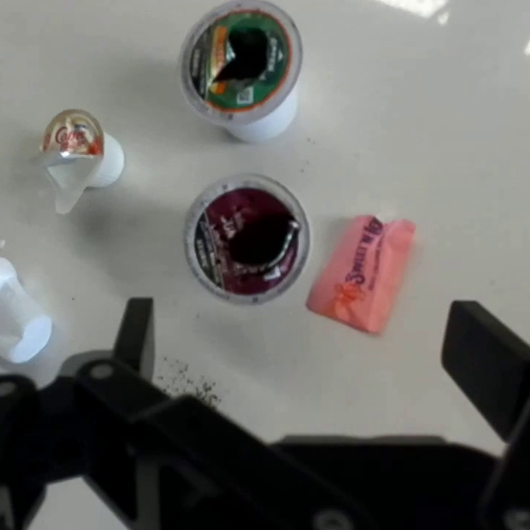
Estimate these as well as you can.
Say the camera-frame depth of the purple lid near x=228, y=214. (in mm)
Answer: 204 millimeters
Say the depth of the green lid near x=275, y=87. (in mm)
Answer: 203 millimeters
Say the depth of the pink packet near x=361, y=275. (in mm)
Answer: 225 millimeters
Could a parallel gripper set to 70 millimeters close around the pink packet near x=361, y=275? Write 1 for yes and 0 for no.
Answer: 1
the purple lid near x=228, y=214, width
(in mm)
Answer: 48 millimeters
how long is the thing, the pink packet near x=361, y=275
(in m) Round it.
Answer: 0.05 meters
